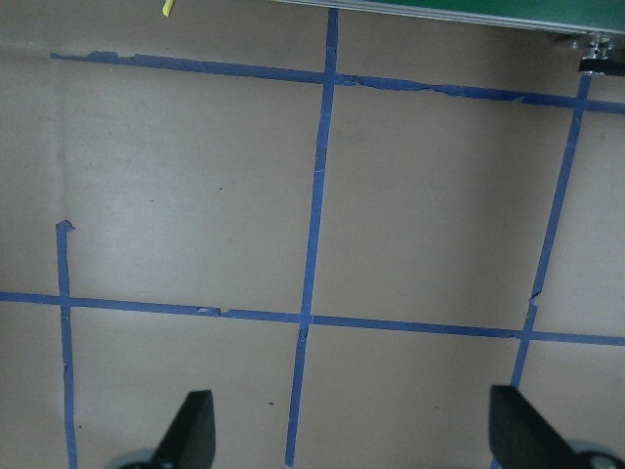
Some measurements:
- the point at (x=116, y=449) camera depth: 50.9 centimeters
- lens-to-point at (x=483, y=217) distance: 45.3 centimeters
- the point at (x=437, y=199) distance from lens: 44.7 centimeters
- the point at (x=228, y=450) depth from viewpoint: 51.3 centimeters
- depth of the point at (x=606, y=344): 49.4 centimeters
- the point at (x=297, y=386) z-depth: 49.5 centimeters
